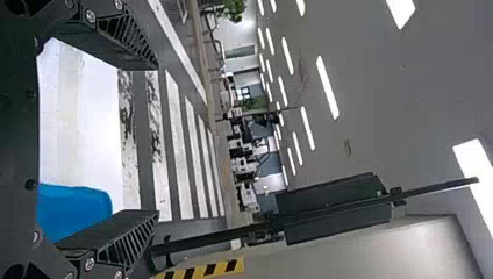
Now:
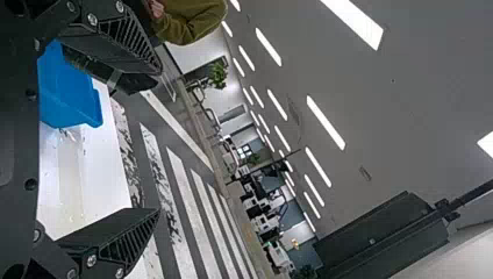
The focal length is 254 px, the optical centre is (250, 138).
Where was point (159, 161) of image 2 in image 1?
[156, 81]
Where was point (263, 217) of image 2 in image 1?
[243, 160]
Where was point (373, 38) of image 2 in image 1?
[401, 15]
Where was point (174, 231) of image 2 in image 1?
[157, 151]
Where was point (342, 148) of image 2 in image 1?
[335, 117]
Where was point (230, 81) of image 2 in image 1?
[247, 17]
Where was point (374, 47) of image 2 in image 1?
[399, 25]
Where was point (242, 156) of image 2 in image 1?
[239, 97]
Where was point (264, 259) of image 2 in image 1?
[234, 196]
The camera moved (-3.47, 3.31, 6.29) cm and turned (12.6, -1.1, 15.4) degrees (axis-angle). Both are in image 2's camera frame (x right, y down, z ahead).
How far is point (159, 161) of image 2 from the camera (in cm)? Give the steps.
Same point in image 1: (156, 81)
Lens distortion: small
Without the rotation = (156, 81) rotated by (-12.6, 1.1, -15.4) degrees = (159, 163)
Shift in y = 163 - 161 = 2 px, too small to triangulate
Estimated depth ~ 330.3 cm
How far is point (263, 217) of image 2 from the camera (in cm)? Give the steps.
Same point in image 1: (243, 160)
Lens distortion: small
Without the rotation = (243, 160) rotated by (-12.6, 1.1, -15.4) degrees = (262, 218)
Shift in x = 262 - 263 = -1 px, too small to triangulate
Estimated depth ~ 913.0 cm
